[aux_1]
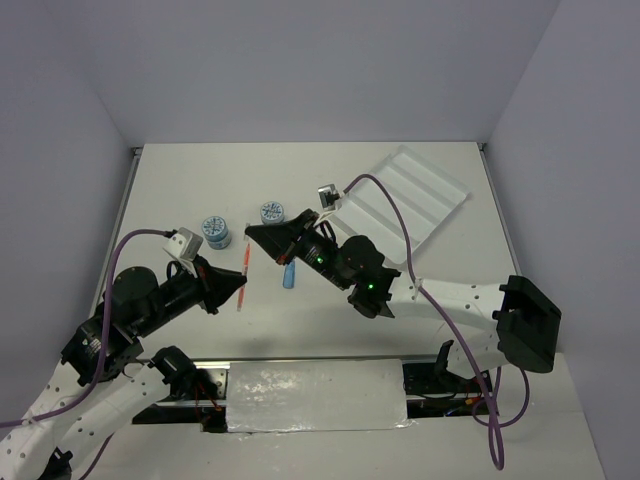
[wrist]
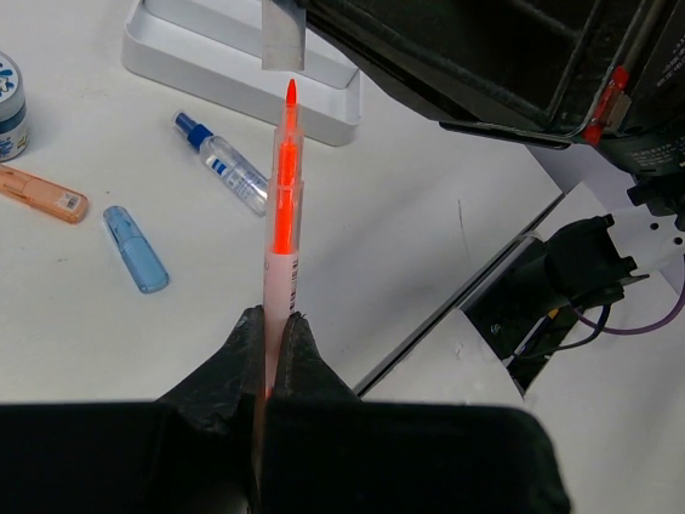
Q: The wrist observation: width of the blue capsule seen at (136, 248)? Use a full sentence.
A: The blue capsule seen at (136, 248) measures 25 millimetres across.
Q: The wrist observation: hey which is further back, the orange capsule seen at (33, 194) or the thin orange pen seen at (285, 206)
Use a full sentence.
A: Seen from the camera, of the orange capsule seen at (33, 194) and the thin orange pen seen at (285, 206) the further one is the orange capsule.
